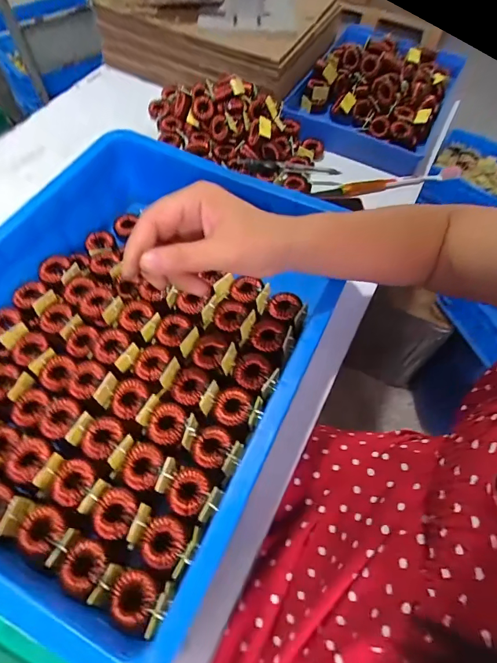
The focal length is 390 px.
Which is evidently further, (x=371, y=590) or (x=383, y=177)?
(x=383, y=177)

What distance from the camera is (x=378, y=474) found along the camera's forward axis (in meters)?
0.433

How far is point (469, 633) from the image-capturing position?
216mm

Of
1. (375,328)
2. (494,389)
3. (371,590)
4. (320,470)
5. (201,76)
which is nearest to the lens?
(494,389)

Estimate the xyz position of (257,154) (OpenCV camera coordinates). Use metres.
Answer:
(0.013, -0.251, 0.553)

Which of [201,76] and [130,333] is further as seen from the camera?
[201,76]

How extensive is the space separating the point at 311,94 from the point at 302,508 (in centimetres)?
58.3

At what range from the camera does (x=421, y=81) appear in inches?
22.80

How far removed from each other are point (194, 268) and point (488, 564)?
0.817 ft

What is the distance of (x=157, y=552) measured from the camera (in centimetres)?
28.4

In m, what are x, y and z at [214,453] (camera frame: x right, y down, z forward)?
(-0.028, 0.100, 0.320)

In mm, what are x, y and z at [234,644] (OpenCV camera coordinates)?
(-14, 320, 399)

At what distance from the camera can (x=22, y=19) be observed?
1.016 metres

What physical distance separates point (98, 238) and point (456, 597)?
1.573 ft

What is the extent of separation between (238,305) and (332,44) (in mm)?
514

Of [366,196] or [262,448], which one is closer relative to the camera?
[262,448]

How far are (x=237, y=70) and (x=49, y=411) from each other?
0.541 m

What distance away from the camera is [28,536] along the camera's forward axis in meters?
0.284

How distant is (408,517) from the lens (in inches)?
14.00

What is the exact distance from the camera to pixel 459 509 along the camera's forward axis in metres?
0.272

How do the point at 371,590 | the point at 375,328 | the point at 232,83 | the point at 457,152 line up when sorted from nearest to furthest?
the point at 371,590
the point at 232,83
the point at 375,328
the point at 457,152

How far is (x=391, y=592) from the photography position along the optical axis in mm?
337

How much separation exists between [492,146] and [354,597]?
1.361m
